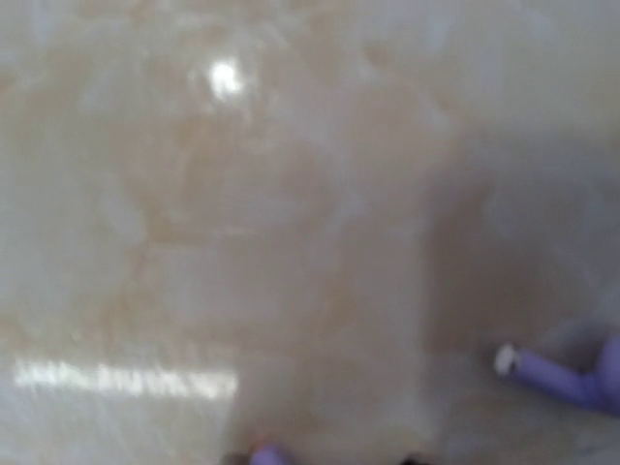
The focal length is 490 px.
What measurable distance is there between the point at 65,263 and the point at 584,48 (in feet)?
0.359

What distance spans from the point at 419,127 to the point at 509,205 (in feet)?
0.070

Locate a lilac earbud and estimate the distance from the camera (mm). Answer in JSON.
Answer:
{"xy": [567, 380], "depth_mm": 81}

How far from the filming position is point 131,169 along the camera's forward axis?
0.303ft

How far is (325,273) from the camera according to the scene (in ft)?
0.296

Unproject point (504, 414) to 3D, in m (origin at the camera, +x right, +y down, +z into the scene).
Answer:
(0.039, 0.036, 0.090)

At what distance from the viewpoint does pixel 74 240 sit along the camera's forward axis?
0.096 metres

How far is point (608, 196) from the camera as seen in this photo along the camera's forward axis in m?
0.082

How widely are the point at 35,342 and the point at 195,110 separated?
0.207 feet

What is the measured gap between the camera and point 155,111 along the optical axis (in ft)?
0.296

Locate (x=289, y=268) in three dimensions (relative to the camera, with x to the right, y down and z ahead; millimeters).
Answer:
(-3, 7, 91)

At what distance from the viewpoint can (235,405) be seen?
0.097m

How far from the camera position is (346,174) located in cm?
8.7

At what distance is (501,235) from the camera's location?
85mm

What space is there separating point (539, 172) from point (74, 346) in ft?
0.327
